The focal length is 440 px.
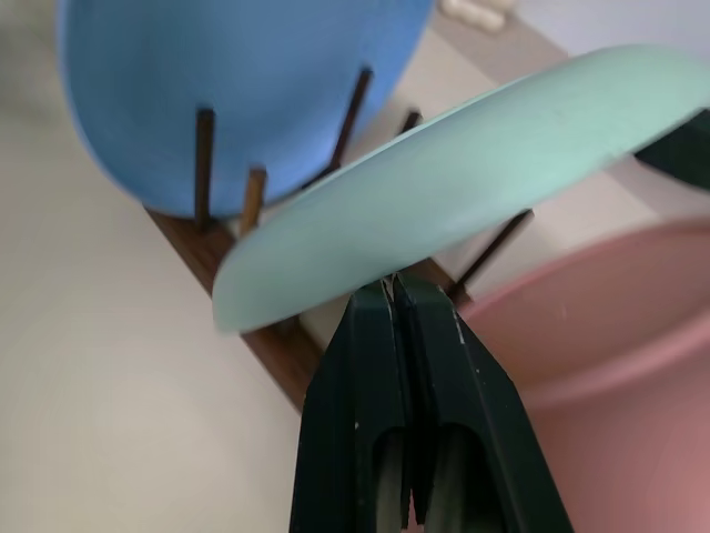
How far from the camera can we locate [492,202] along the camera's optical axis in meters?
0.094

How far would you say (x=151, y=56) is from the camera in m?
0.167

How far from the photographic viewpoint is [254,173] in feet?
0.530

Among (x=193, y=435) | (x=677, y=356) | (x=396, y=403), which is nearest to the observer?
(x=396, y=403)

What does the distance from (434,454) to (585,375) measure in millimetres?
52

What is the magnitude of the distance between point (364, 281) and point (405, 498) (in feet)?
0.151

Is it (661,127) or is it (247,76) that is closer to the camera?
(661,127)

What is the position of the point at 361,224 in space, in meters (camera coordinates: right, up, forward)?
(0.002, 0.010, 0.096)

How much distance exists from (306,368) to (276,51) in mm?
159

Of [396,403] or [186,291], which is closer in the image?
[396,403]

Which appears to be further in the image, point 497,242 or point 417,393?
point 497,242

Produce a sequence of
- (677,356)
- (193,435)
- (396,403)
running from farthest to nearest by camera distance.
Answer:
(193,435), (677,356), (396,403)

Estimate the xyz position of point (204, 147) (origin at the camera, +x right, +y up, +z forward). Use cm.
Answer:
(-6.2, 5.2, 18.4)

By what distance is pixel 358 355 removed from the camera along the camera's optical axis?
6.6 centimetres

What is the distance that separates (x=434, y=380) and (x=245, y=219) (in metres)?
0.135

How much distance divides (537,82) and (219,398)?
0.187 metres

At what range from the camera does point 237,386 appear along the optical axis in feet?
0.716

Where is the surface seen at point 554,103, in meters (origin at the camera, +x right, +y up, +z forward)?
(0.045, 0.037, 0.096)

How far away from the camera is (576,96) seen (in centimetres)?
9.6

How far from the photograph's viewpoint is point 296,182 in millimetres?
267

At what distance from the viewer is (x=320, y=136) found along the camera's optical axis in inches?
10.51

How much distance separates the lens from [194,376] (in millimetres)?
214
